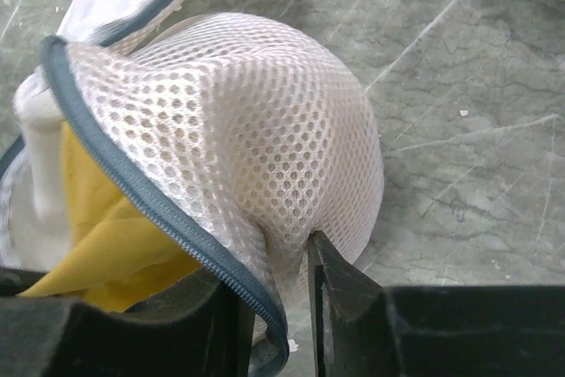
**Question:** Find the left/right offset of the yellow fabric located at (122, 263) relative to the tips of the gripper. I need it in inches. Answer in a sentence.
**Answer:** I'd say 1.9 inches to the left.

